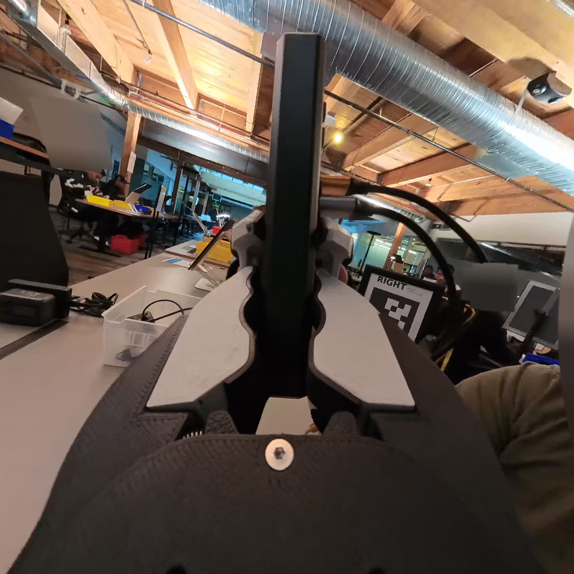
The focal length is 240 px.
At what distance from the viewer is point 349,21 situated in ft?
5.991

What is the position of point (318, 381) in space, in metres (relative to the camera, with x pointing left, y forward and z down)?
(-0.009, 0.070, 0.027)

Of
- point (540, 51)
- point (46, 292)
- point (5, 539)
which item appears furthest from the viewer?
point (540, 51)

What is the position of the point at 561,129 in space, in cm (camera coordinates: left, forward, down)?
(-314.0, 275.1, -179.5)

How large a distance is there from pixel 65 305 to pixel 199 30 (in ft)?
11.527

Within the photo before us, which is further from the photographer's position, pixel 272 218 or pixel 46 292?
pixel 46 292

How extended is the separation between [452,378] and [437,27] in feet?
10.584

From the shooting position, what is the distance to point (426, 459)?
0.053 m

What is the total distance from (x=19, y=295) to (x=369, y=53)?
2698mm

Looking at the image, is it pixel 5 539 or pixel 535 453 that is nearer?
pixel 5 539

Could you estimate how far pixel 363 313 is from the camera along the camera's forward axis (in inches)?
3.67

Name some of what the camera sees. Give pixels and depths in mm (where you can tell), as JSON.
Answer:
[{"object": "sleeve", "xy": [512, 435], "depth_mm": 313}, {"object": "black cable", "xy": [439, 213]}, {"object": "clear plastic bin", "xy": [133, 326]}, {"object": "grey table", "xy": [46, 388], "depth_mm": 360}, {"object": "silver plug", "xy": [338, 205], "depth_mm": 125}, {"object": "black power adapter", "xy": [28, 305], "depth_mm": 480}]

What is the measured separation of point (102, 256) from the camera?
3568 mm

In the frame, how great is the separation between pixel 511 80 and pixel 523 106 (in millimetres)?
522

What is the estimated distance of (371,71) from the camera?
2089 millimetres

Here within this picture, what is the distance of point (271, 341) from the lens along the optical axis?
0.106 meters

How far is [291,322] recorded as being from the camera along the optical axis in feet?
0.344

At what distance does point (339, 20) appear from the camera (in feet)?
5.961
